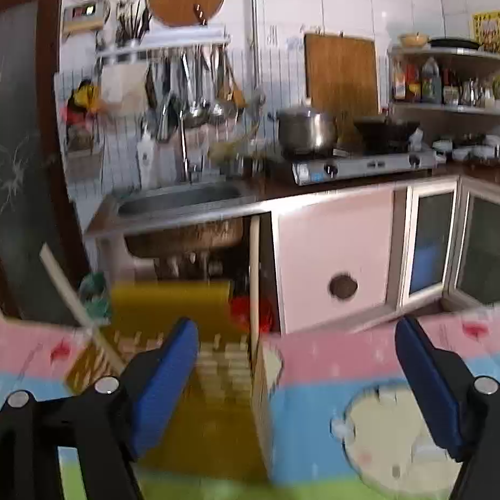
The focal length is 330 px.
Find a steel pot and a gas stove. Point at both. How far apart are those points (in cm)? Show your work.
Steel pot: pixel (303, 131), depth ≈ 125.7 cm
Gas stove: pixel (300, 170), depth ≈ 117.2 cm
Offset in the image plane ≈ 17.1 cm
Depth offset = 125.7 - 117.2 = 8.5 cm
Distance = √(offset in the image plane² + depth offset²) = √(17.1² + 8.5²) = 19.1 cm
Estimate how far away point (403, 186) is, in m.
1.28
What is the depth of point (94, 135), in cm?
121.8
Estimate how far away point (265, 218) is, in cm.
114.8
